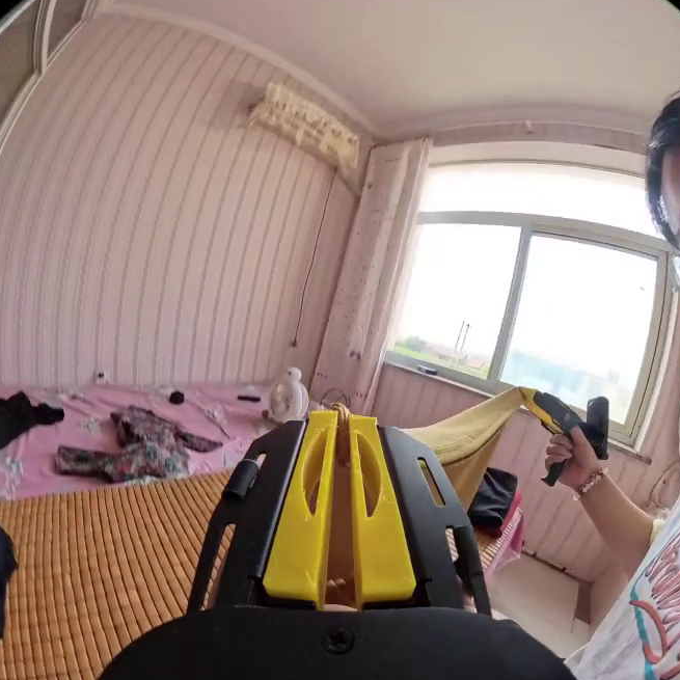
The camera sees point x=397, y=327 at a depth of 2413 millimeters.
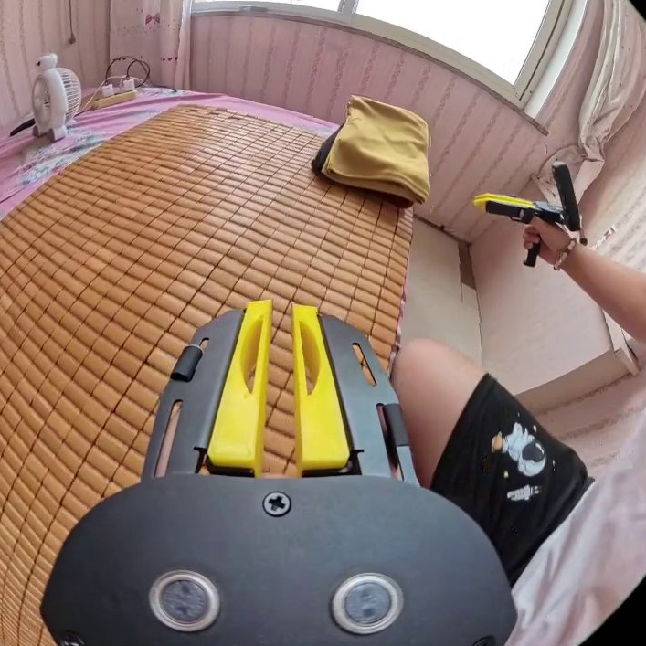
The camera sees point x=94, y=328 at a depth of 249 millimeters.
